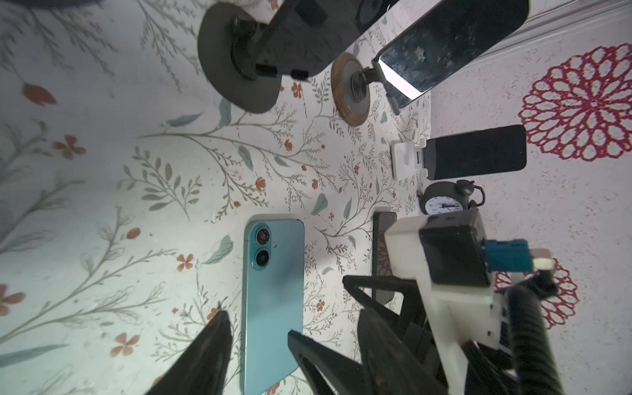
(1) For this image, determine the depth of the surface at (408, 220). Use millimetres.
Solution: 136
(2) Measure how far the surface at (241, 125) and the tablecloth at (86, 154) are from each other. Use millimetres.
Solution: 107
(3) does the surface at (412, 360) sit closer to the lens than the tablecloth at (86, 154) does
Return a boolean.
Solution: True
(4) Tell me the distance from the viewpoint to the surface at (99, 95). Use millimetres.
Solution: 132
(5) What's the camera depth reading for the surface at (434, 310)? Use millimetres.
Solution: 122
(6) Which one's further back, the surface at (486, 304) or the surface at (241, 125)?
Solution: surface at (241, 125)
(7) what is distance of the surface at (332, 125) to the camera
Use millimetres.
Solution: 290
